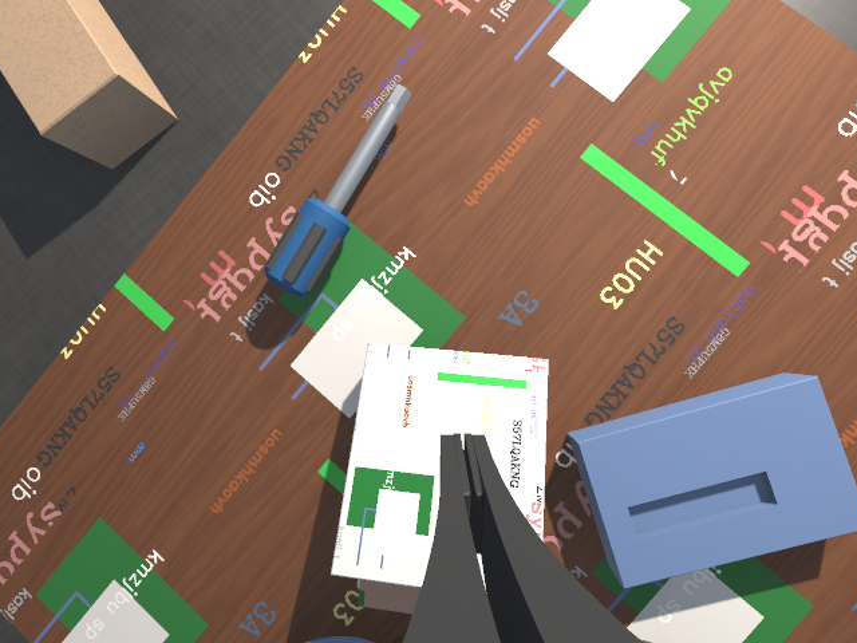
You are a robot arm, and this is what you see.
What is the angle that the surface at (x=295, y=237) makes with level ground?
7 degrees.
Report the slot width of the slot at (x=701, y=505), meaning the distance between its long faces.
14 millimetres.
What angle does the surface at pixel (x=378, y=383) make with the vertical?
73 degrees.
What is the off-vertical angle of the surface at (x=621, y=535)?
90 degrees.
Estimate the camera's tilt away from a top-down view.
6 degrees.
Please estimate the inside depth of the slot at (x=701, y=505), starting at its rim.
5 millimetres.
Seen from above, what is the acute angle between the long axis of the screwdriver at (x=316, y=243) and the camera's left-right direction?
58 degrees.
